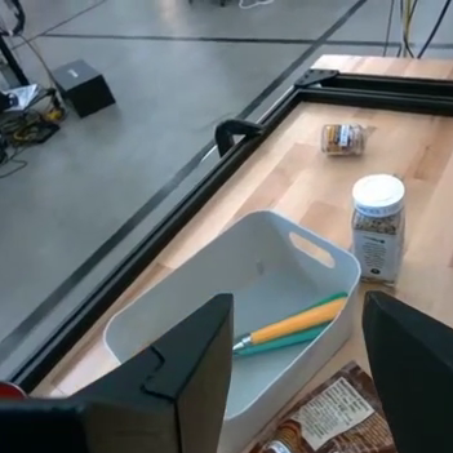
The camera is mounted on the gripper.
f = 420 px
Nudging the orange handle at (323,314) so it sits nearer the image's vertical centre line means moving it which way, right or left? Left.
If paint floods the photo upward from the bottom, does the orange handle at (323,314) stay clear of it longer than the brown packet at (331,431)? Yes.
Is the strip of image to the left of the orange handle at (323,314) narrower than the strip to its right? No.
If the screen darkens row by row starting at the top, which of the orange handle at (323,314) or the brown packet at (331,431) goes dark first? The orange handle.
